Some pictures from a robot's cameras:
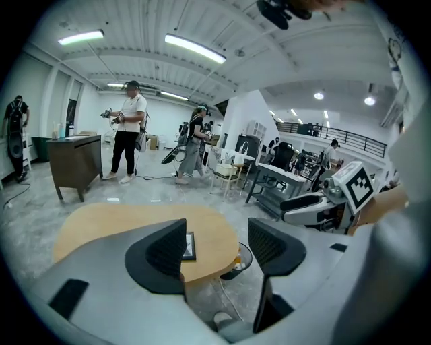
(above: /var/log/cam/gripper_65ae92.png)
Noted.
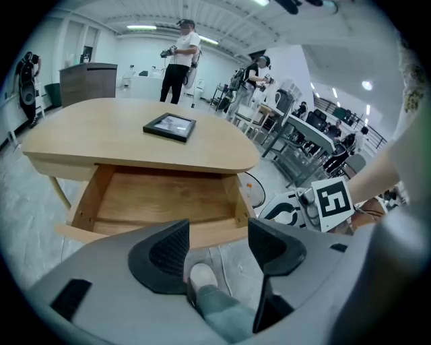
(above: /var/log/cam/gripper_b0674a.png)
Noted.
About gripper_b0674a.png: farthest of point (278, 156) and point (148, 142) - Point (278, 156).
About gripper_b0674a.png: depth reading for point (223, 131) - 40 centimeters.
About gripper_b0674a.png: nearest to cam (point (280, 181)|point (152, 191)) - Point (152, 191).
